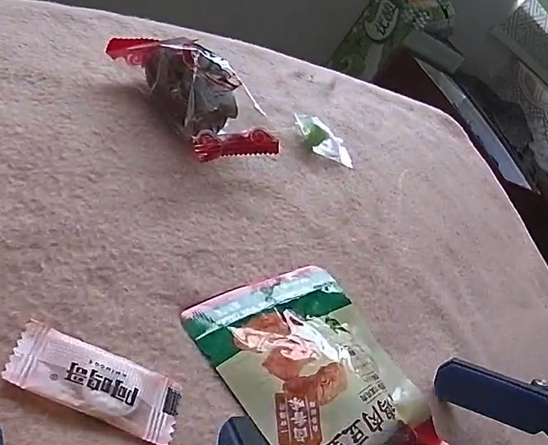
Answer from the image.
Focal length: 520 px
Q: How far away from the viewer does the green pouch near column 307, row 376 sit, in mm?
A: about 165 millimeters
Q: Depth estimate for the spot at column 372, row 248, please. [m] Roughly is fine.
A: about 0.26 meters
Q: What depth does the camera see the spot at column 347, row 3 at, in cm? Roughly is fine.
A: about 92 centimeters
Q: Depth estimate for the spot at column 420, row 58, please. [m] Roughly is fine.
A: about 0.93 meters
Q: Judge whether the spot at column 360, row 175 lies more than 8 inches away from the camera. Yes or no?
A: yes
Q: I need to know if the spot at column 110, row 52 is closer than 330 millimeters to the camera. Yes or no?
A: yes
